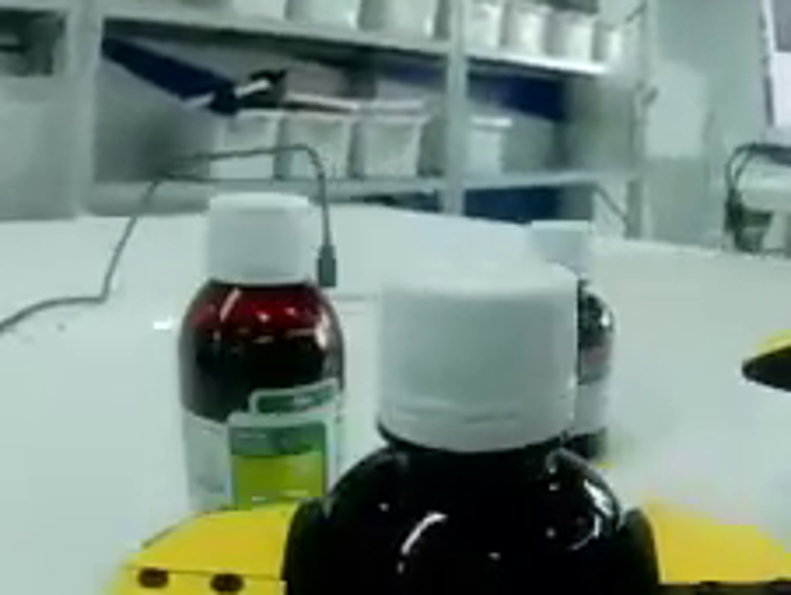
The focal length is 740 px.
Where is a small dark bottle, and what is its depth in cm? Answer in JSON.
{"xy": [260, 337], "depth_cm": 18.6}
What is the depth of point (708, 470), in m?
0.280
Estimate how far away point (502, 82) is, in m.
3.558
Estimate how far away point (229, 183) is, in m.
2.278
